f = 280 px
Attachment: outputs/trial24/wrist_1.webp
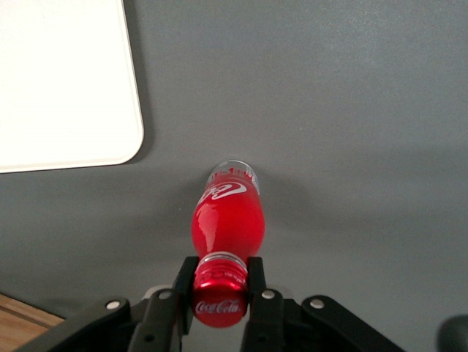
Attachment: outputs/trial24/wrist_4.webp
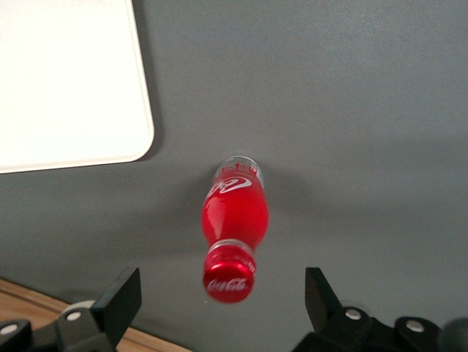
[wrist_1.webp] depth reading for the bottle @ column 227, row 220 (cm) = 17.0
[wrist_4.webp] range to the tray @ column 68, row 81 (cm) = 28.4
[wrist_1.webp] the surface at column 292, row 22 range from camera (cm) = 25.5
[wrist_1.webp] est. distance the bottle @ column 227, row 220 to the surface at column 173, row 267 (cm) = 18.6
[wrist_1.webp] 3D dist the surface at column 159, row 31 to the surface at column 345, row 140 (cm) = 20.6
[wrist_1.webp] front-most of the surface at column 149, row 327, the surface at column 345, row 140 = surface at column 149, row 327
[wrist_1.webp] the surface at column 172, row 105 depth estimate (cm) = 27.6
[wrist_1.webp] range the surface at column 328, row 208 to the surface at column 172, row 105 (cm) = 19.4
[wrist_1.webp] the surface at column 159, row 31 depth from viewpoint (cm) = 25.9
